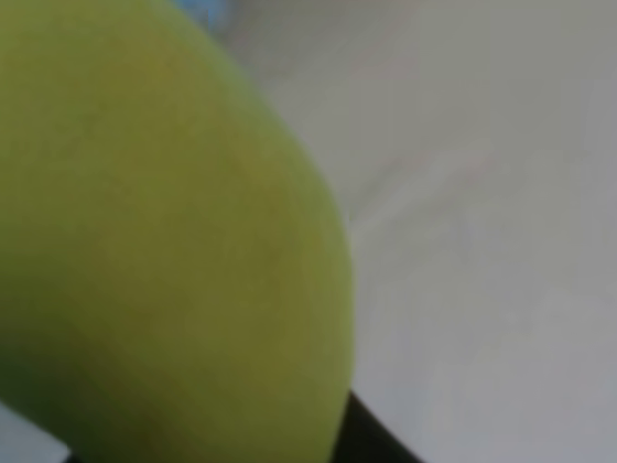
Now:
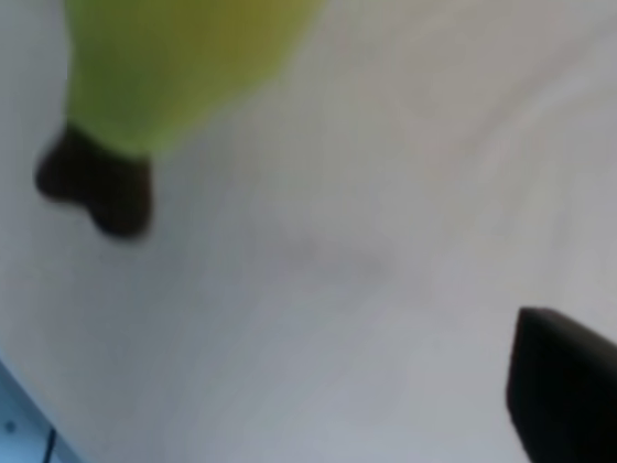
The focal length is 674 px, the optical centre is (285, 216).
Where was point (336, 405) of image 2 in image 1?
out of view
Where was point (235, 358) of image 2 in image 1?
out of view
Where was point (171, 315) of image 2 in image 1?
out of view
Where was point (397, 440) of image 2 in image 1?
out of view
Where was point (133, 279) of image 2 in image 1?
out of view
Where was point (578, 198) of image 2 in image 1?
[444, 336]
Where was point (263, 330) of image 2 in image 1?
out of view
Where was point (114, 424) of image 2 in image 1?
out of view
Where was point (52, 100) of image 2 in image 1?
out of view
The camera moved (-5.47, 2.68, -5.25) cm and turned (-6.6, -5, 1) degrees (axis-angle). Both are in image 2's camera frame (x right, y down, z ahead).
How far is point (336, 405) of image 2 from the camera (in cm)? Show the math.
Match in image 1: out of view, so can't triangulate
Depth by eye ~ 37.4 cm
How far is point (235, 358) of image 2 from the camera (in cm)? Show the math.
Match in image 1: out of view, so can't triangulate
Depth by eye ~ 36.8 cm
